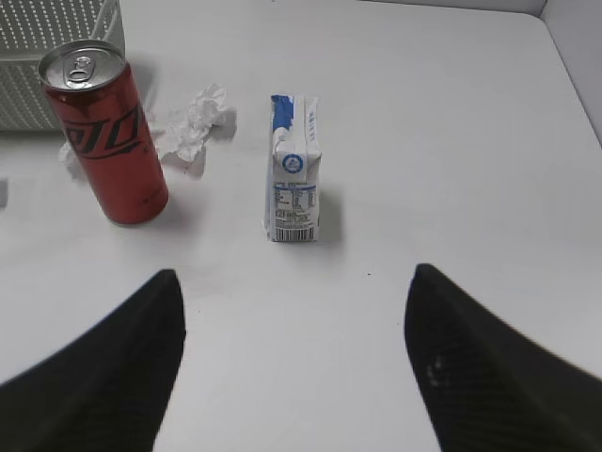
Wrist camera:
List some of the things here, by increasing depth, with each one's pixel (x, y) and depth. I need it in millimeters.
1. red soda can: [89, 85], 286 mm
2. white blue carton: [293, 206], 347 mm
3. crumpled white tissue: [180, 137], 424 mm
4. gray mesh basket: [29, 29], 523 mm

